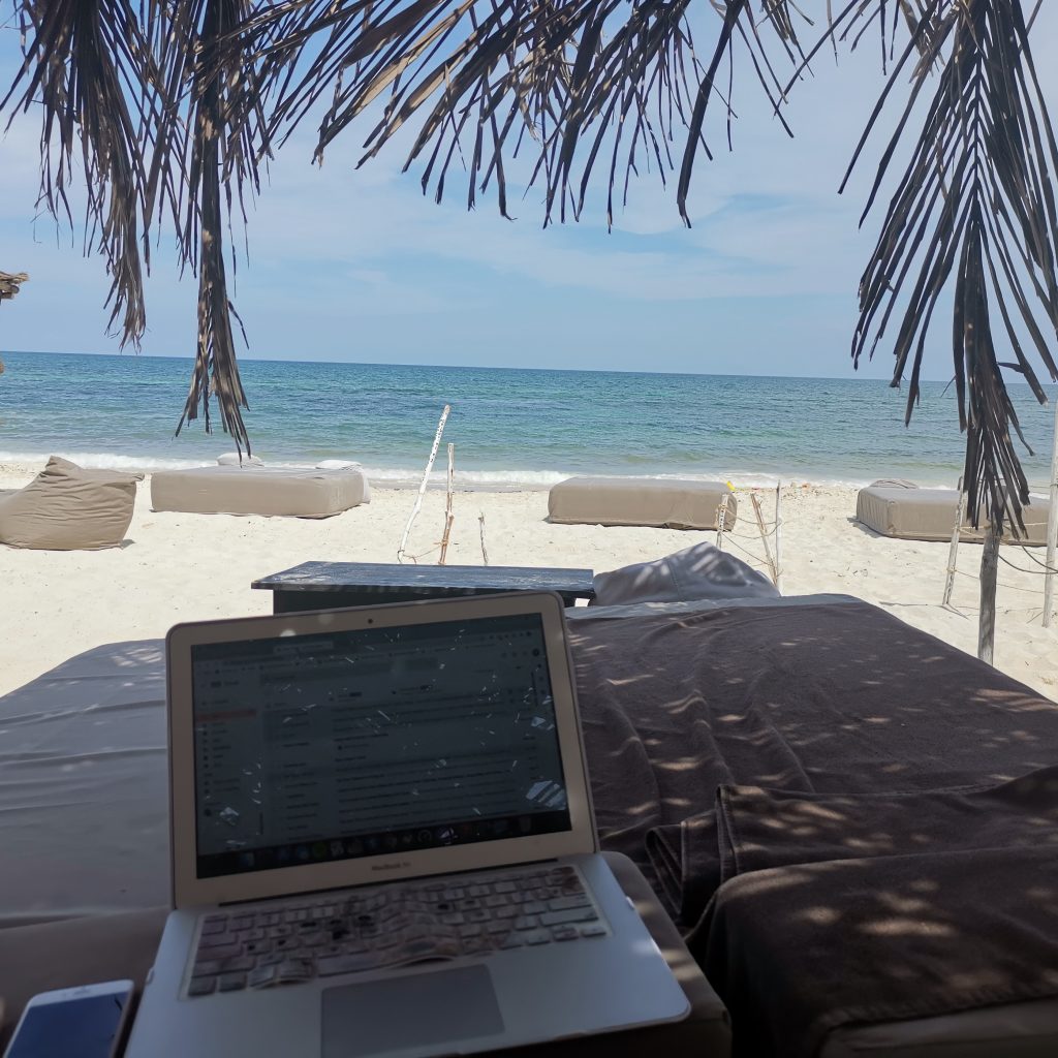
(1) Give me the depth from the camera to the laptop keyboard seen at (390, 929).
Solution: Depth: 1024 mm.
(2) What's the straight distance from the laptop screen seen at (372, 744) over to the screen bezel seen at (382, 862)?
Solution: Around 87 mm, point to point.
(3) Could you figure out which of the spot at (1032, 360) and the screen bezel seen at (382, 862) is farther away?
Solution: the spot at (1032, 360)
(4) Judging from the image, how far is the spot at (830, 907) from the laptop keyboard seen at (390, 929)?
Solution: Approximately 327 mm.
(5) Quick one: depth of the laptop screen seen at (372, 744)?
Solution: Looks like 1092 mm.
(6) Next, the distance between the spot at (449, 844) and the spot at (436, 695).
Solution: That's roughly 112 mm.
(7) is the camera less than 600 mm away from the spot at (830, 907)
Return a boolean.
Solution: false
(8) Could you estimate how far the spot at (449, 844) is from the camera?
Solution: Around 1083 mm.
